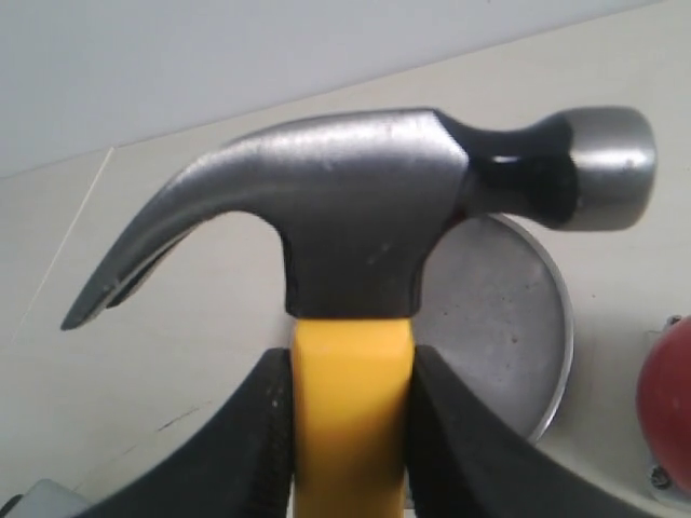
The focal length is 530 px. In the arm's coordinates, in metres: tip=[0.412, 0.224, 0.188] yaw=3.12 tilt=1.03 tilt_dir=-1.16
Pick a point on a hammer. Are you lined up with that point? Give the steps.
Hammer: at (361, 191)
Where the gripper would land if lowered vertically: (580, 486)
Error right in the picture ~ 0.030 m (measured in the arm's xy plane; from this camera angle, the point appears left of the landing spot)
Error up in the picture ~ 0.017 m
Picture right, in the arm's axes = (cos(yaw), sin(yaw)) = (cos(3.12), sin(3.12)) = (-1.000, 0.022)
Picture up, in the arm's axes = (-sin(yaw), cos(yaw)) = (-0.022, -1.000)
Move = error right * picture right + error up * picture up = 0.030 * (-1.000, 0.022) + 0.017 * (-0.022, -1.000) = (-0.030, -0.016) m
New position = tip + move = (0.412, 0.224) + (-0.030, -0.016) = (0.382, 0.208) m
Length of the move = sqrt((-0.030)**2 + (-0.016)**2) = 0.034 m
Lined up (within 0.02 m)? 0.034 >= 0.02, so no
